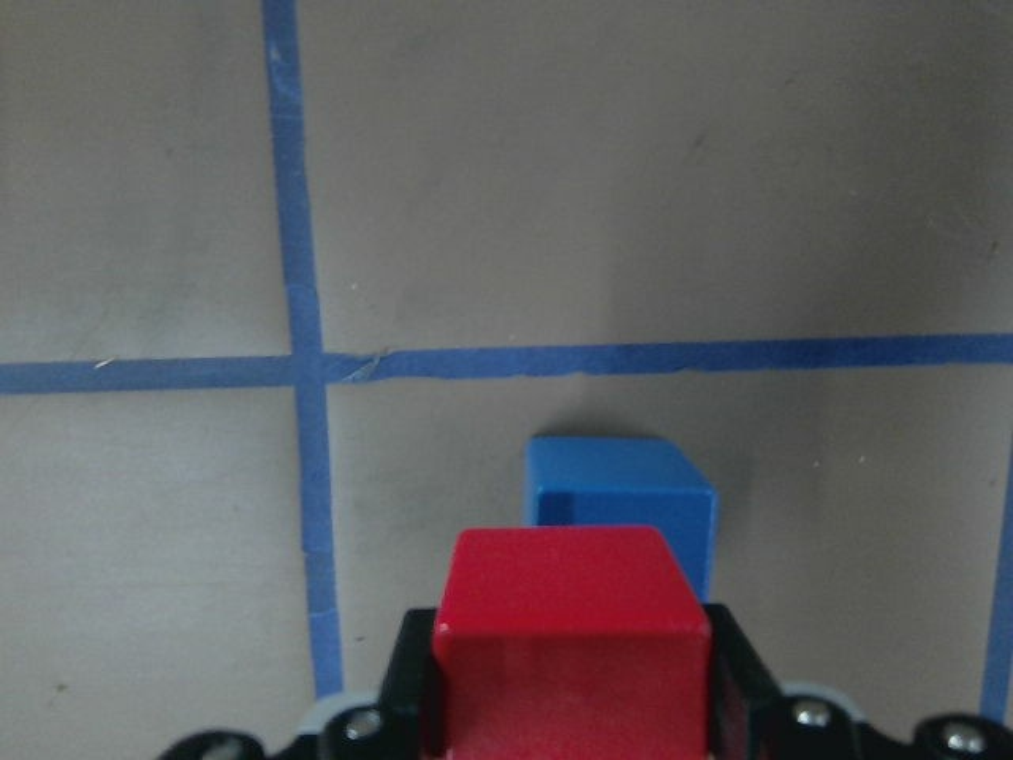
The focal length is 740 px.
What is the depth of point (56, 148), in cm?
22.0
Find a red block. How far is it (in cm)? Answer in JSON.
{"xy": [570, 634], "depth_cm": 13.7}
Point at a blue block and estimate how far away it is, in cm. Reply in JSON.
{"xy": [622, 490], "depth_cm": 19.5}
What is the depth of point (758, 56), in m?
0.219
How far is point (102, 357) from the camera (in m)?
0.233
